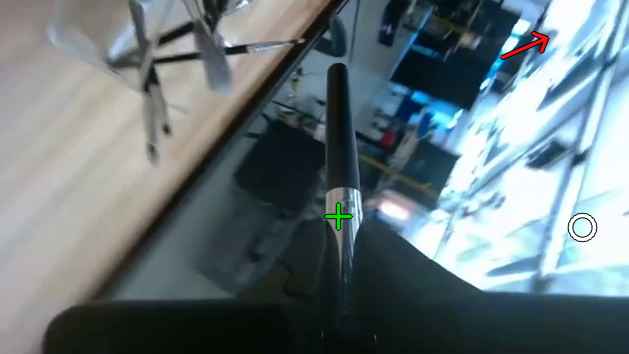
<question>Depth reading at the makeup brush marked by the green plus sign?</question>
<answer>10 cm.</answer>
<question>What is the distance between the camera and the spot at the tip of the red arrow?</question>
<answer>381 cm.</answer>
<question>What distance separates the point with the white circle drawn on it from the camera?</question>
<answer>247 cm.</answer>
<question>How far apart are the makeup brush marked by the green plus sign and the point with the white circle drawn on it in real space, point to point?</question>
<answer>320 cm.</answer>
